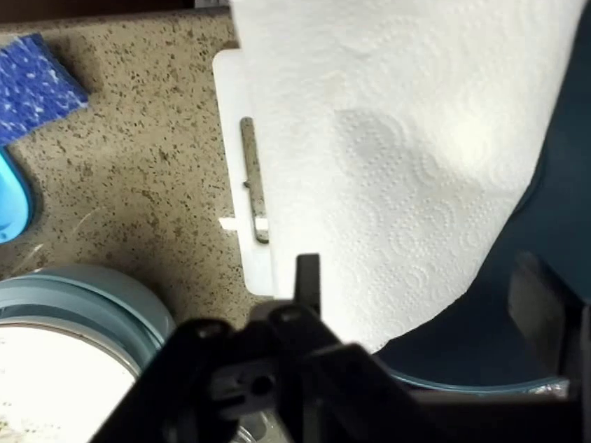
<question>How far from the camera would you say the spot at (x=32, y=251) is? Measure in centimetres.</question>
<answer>57.2cm</answer>
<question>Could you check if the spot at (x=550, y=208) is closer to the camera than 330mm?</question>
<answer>No</answer>
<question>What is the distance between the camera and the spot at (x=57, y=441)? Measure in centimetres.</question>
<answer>50.1cm</answer>
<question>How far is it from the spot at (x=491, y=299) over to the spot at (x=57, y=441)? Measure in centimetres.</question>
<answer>43.0cm</answer>
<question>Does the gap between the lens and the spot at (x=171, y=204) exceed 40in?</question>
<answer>No</answer>
